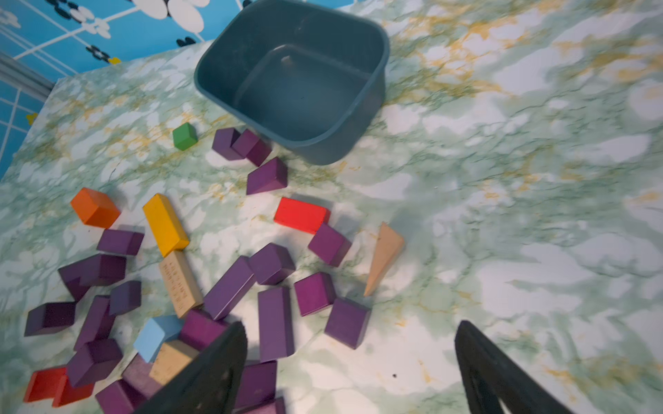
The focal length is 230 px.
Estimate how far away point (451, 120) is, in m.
0.271
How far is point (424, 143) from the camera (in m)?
0.269
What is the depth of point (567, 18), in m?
0.283
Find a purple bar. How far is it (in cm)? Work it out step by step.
Pixel: (275, 316)
Edges: (259, 325), (292, 323)
Size in the image = √((292 - 259)² + (325 - 323)²) = 33 px
Actual size ≈ 3.2 cm
Distance = focal length × actual size / size in the image = 230 × 3.2 / 33 = 22.3 cm
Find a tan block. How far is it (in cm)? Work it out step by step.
Pixel: (180, 283)
Edges: (168, 254), (191, 308)
Size in the image = √((191 - 168)² + (308 - 254)²) = 59 px
Actual size ≈ 7.2 cm
Distance = focal length × actual size / size in the image = 230 × 7.2 / 59 = 28.1 cm
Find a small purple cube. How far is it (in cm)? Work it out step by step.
Pixel: (330, 245)
Edges: (320, 258), (338, 232)
Size in the image = √((338 - 320)² + (258 - 232)²) = 32 px
Actual size ≈ 3.0 cm
Distance = focal length × actual size / size in the image = 230 × 3.0 / 32 = 21.6 cm
